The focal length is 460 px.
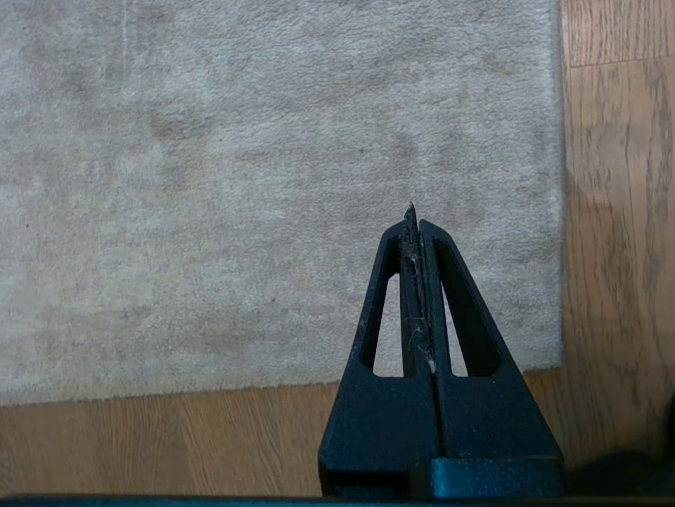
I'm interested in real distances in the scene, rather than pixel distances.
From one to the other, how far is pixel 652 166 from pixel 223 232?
492mm

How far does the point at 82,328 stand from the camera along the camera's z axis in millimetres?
601

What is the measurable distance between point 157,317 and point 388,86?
0.39 m

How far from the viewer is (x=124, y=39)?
1.729 feet

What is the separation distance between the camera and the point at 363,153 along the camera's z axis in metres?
0.51

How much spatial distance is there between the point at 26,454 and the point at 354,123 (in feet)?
2.10

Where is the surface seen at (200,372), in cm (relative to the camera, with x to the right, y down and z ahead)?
(-17.2, 15.1, 58.5)

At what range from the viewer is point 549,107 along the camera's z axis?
1.537ft

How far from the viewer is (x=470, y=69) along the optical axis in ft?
1.57

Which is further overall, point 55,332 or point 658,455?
point 55,332

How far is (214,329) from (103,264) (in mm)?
158

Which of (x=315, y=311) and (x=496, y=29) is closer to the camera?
(x=496, y=29)

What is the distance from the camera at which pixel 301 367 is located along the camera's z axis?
1.842 ft

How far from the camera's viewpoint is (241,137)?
1.728 feet

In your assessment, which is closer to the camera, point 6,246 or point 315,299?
point 315,299

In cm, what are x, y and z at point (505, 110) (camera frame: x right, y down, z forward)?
(18.0, -15.4, 47.8)

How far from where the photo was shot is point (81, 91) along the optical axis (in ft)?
1.79

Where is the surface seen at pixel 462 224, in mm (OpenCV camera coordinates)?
(140, -32, 504)

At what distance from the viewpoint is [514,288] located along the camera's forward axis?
1.642 feet

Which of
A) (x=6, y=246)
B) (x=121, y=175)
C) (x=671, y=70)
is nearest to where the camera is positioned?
(x=671, y=70)

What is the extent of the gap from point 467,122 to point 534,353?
273 millimetres

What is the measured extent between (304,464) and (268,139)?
41.3 cm

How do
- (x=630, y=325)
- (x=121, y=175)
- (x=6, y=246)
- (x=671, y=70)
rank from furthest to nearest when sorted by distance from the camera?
1. (x=6, y=246)
2. (x=121, y=175)
3. (x=630, y=325)
4. (x=671, y=70)
